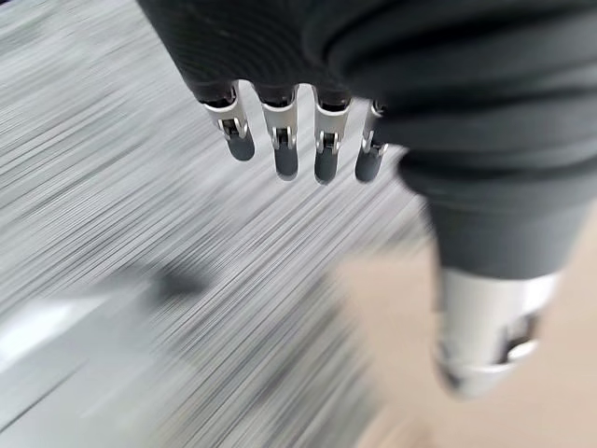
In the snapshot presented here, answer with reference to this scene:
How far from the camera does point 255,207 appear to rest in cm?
63.4

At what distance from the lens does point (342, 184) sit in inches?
29.15

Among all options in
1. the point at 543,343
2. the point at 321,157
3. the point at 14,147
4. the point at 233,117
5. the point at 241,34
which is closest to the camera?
the point at 241,34

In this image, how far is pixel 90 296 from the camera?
490mm

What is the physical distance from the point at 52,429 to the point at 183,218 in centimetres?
38.8

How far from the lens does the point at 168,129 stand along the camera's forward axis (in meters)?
0.575

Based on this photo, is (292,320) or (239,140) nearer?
(239,140)

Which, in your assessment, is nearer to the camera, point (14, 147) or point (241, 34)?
point (241, 34)

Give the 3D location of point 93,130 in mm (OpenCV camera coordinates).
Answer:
(-376, -196, 523)

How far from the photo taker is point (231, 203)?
0.614 meters

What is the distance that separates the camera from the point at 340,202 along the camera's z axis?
0.730 meters

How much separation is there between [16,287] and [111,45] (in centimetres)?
46.1

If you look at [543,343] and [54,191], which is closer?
[543,343]

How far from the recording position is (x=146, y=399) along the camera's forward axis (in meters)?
0.506

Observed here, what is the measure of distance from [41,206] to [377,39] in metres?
0.617

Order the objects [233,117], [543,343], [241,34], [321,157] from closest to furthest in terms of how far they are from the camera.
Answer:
[241,34] < [233,117] < [321,157] < [543,343]

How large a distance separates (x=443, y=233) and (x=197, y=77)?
0.264 feet

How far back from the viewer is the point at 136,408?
498mm

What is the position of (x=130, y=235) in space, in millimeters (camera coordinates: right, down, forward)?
(-314, -8, 527)

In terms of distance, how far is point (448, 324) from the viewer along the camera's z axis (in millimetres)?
116

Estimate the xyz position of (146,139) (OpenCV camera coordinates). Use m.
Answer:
(-0.300, -0.191, 0.557)

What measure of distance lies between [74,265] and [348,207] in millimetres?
567

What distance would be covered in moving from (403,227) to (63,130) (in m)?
0.769
